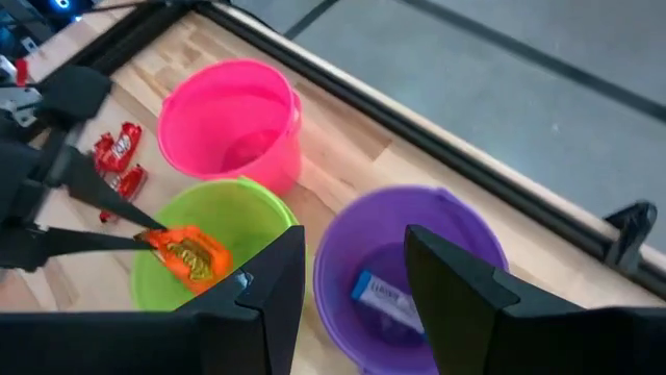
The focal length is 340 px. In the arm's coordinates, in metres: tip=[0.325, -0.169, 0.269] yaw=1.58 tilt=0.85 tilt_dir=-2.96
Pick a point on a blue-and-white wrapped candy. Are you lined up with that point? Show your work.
Blue-and-white wrapped candy: pixel (384, 294)
Spot straight below the gripper: (391, 321)
Offset right in the picture ~ -0.005 m
Offset up in the picture ~ 0.026 m
Picture right, in the arm's axes = (cos(yaw), sin(yaw)) = (cos(1.58), sin(1.58)) = (-0.009, 1.000)
Picture up, in the arm's axes = (-sin(yaw), cos(yaw)) = (-1.000, -0.009)
Move = offset right * picture right + offset up * picture up = -0.005 * (-0.009, 1.000) + 0.026 * (-1.000, -0.009) = (-0.026, -0.005) m
New position = tip + move = (0.325, -0.169) + (-0.026, -0.005) = (0.299, -0.174) m
Length of the move = sqrt((-0.026)**2 + (-0.005)**2) = 0.026 m
Lined up (within 0.02 m)? 0.026 >= 0.02, so no
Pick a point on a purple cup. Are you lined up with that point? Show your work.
Purple cup: pixel (380, 224)
Spot straight below the gripper: (391, 321)
Offset right in the picture ~ -0.003 m
Offset up in the picture ~ 0.086 m
Picture right, in the arm's axes = (cos(yaw), sin(yaw)) = (cos(1.58), sin(1.58)) = (-0.009, 1.000)
Picture up, in the arm's axes = (-sin(yaw), cos(yaw)) = (-1.000, -0.009)
Move = offset right * picture right + offset up * picture up = -0.003 * (-0.009, 1.000) + 0.086 * (-1.000, -0.009) = (-0.086, -0.004) m
New position = tip + move = (0.325, -0.169) + (-0.086, -0.004) = (0.239, -0.173) m
Length of the move = sqrt((-0.086)**2 + (-0.004)**2) = 0.086 m
Lined up (within 0.02 m)? 0.086 >= 0.02, so no
